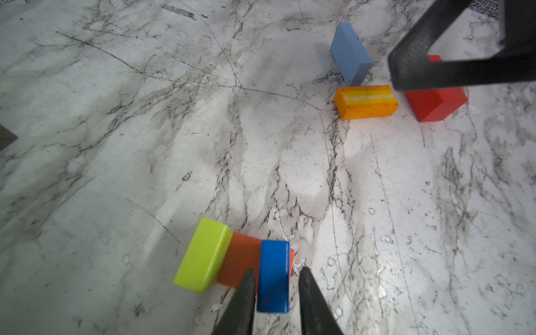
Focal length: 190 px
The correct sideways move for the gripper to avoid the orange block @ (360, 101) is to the left.
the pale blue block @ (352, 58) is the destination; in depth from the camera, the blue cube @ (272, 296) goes farther
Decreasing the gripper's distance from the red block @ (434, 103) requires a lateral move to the right.
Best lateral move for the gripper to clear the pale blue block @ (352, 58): left.
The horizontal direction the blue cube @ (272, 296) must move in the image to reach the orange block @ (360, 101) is right.
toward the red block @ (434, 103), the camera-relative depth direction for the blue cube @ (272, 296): farther
